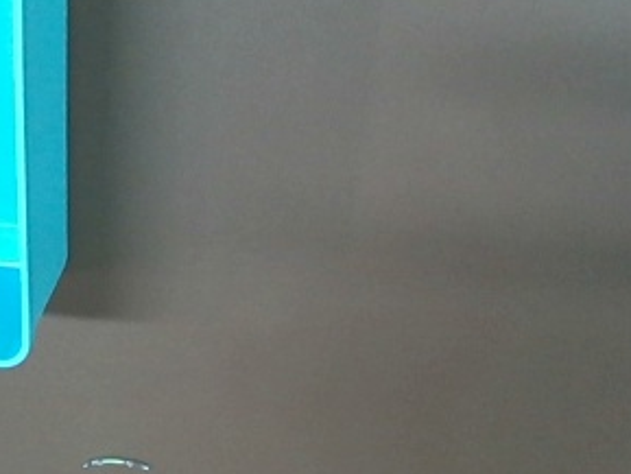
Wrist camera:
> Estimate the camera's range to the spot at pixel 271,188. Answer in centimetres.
47.7cm
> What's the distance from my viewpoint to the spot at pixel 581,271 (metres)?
0.492m
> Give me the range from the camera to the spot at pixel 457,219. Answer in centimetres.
48.2cm
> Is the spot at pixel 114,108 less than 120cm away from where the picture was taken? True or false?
true
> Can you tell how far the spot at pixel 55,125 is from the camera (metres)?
0.432m
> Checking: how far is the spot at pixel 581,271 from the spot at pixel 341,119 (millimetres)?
166mm
